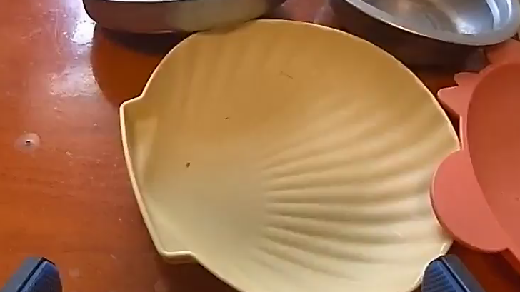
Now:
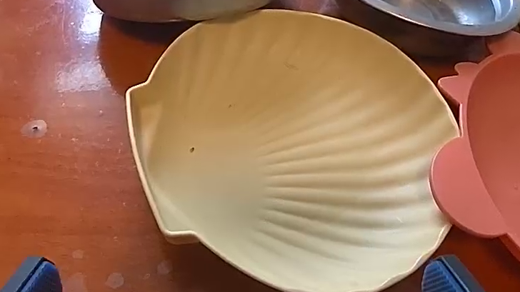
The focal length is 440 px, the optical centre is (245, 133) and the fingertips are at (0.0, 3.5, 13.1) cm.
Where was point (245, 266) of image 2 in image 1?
[243, 286]
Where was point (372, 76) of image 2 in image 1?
[370, 86]
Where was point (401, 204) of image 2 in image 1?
[402, 219]
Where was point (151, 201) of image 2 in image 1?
[147, 219]
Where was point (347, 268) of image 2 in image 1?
[348, 285]
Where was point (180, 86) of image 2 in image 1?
[175, 98]
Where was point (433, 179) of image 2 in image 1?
[433, 193]
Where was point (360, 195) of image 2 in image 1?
[360, 211]
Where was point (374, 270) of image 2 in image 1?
[375, 287]
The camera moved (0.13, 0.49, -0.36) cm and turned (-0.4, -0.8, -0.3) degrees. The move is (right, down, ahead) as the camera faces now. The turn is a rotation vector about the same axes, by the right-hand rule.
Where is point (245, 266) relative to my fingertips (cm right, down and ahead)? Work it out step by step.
Same point in image 1: (243, 286)
Lens distortion: too large to triangulate
Depth by eye ~ 14.5 cm
Right of the camera = (x - centre x) * depth / focal length = (245 - 245) * 14.5 / 440 = 0.0 cm
Down from the camera = (y - centre y) * depth / focal length = (266 - 133) * 14.5 / 440 = 4.4 cm
From the fingertips = (right, down, depth) - fingertips = (0.0, 4.4, 14.5) - (0.0, 3.5, 13.1) = (0.0, 0.9, 1.4) cm
Is that point where the fingertips would close? maybe
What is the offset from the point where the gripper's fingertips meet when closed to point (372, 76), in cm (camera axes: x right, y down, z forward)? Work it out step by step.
Same point in image 1: (370, 86)
Lens distortion: small
With the camera's turn undone = (370, 86) rotated by (0.4, 0.8, 0.3) degrees = (377, 83)
Shift in y = 83 - 76 = 7 px, too small to triangulate
Depth by eye ~ 21.7 cm
Right of the camera ~ 6.5 cm
Down from the camera ~ -2.9 cm
From the fingertips = (right, down, depth) - fingertips = (6.5, -2.9, 21.7) - (0.0, 3.5, 13.1) = (6.5, -6.4, 8.6) cm
Is that point where the fingertips would close? no
